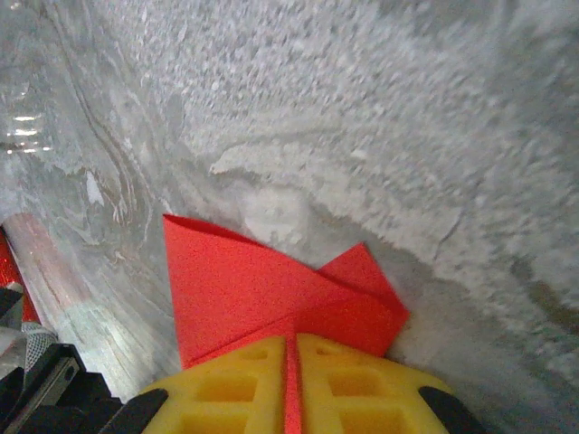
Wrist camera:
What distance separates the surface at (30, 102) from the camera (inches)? 9.0
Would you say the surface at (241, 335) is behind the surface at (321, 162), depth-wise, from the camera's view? yes
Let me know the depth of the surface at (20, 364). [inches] 4.8
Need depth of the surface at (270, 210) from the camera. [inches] 3.6
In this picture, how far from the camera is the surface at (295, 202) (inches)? 3.3
